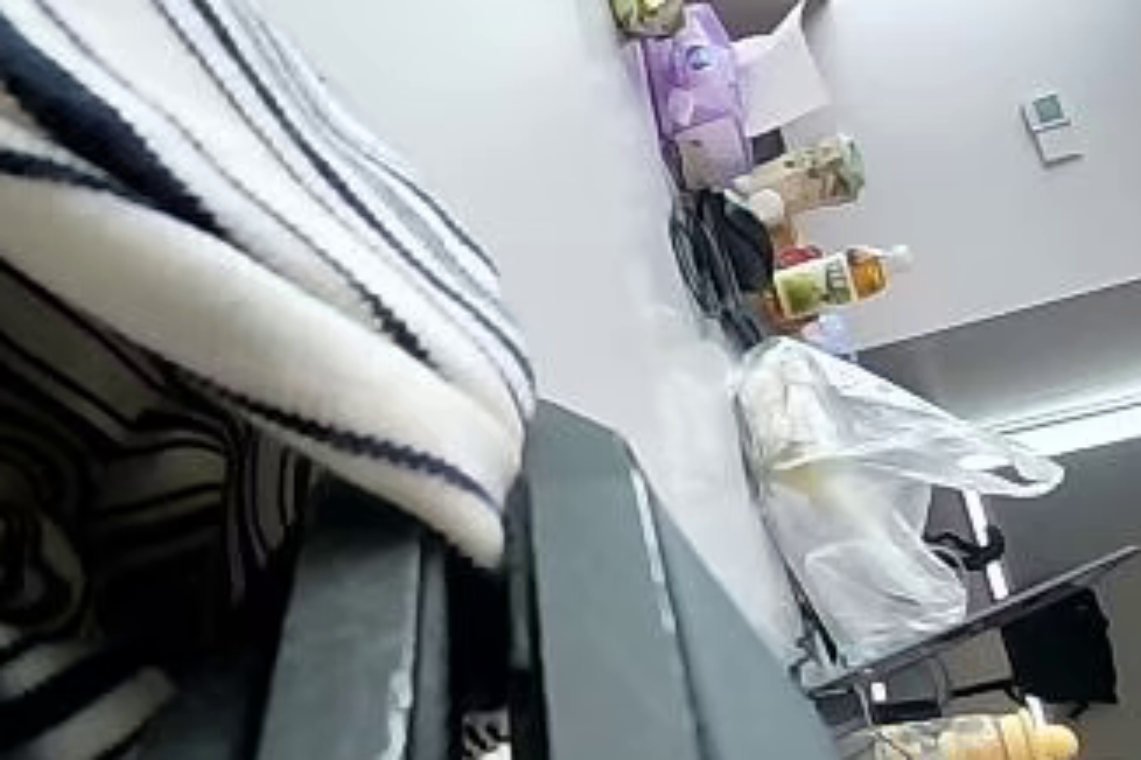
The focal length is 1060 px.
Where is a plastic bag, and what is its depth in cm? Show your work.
Location: (845, 450)
Endpoints: (811, 601), (913, 398)
Span in the image = √((913 − 811)² + (601 − 398)²) = 227 px
Actual span ≈ 17.7 cm
Distance from the camera = focal length × actual span ÷ span in the image = 1060 × 17.7 ÷ 227 = 82.7 cm
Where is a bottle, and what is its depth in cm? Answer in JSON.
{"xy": [845, 274], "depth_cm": 111.7}
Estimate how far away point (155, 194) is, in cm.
6.1
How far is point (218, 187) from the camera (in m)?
0.064
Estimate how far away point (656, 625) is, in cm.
6.2
